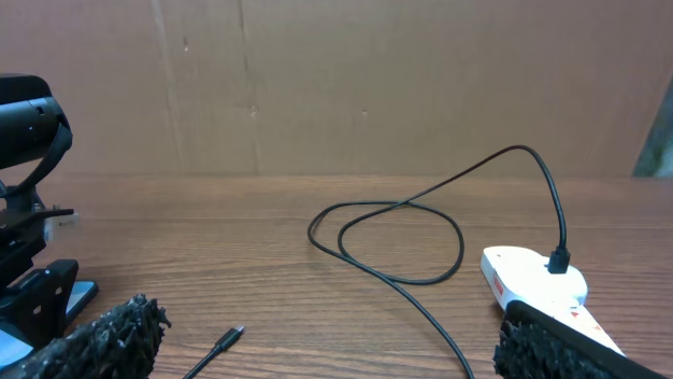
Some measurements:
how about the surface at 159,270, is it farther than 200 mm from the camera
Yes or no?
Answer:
yes
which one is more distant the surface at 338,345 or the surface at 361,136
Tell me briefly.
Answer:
The surface at 361,136, I'd say.
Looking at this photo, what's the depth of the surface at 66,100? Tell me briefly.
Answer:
The surface at 66,100 sits about 611 mm away.
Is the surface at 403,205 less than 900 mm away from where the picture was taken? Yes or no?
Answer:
yes
